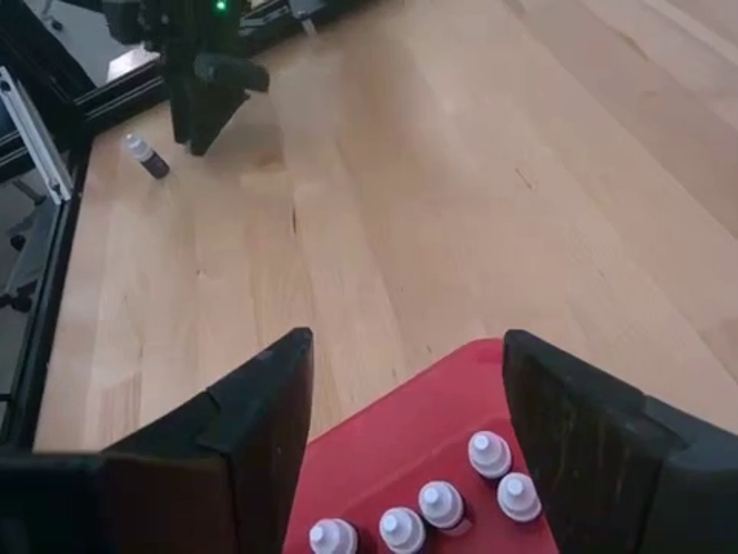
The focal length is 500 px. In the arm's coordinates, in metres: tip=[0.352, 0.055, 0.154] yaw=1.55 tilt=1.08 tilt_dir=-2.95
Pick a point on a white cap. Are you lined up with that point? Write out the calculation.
White cap: at (518, 502)
Going straight down, the gripper lands at: (507, 504)
Gap right in the image ≈ 0.004 m
Gap up in the image ≈ 0.000 m
Image right, in the arm's axes = (cos(yaw), sin(yaw)) = (cos(1.55), sin(1.55)) = (0.021, 1.000)
Image up, in the arm's axes = (-sin(yaw), cos(yaw)) = (-1.000, 0.021)
Move = gap right × image right + gap up × image up = 0.004 × (0.021, 1.000) + 0.000 × (-1.000, 0.021) = (0.000, 0.004) m
Target = tip + move = (0.352, 0.055) + (0.000, 0.004) = (0.352, 0.059) m
Distance to move = √(0.000² + 0.004²) = 0.004 m
Lined up (within 0.02 m)? 0.004 < 0.02, so yes
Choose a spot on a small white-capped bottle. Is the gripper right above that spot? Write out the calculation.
Small white-capped bottle: at (331, 531)
Going straight down, the gripper lands at: (507, 504)
Gap right in the image ≈ -0.074 m
Gap up in the image ≈ -0.007 m
Image right, in the arm's axes = (cos(yaw), sin(yaw)) = (cos(1.55), sin(1.55)) = (0.021, 1.000)
Image up, in the arm's axes = (-sin(yaw), cos(yaw)) = (-1.000, 0.021)
Move = gap right × image right + gap up × image up = -0.074 × (0.021, 1.000) + (-0.007) × (-1.000, 0.021) = (0.005, -0.074) m
Target = tip + move = (0.352, 0.055) + (0.005, -0.074) = (0.357, -0.019) m
Distance to move = √(0.005² + (-0.074)²) = 0.074 m
Lined up (within 0.02 m)? 0.074 ≥ 0.02, so no
